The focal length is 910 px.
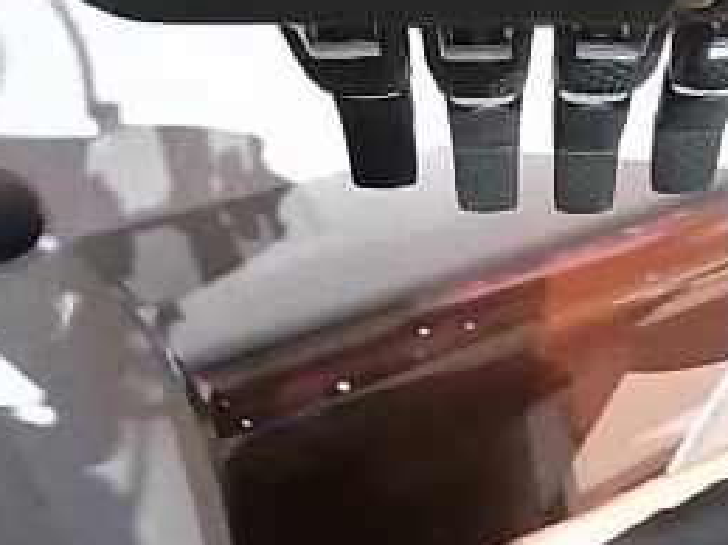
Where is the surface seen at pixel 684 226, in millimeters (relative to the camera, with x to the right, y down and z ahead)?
(134, -20, 361)

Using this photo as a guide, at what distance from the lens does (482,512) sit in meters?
0.367

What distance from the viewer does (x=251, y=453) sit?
29.3 cm

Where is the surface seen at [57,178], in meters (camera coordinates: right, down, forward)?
(-0.187, -0.059, 0.611)

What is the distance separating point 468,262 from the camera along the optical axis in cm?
35.1

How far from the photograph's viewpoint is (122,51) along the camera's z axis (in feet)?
2.046

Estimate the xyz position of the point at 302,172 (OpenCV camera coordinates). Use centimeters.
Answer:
(-4.2, -7.2, 66.5)

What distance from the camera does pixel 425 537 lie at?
14.11 inches

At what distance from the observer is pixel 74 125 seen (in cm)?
61.4

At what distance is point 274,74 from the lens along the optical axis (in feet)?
2.159

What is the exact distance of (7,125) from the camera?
602mm

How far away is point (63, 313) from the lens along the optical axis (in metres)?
0.612
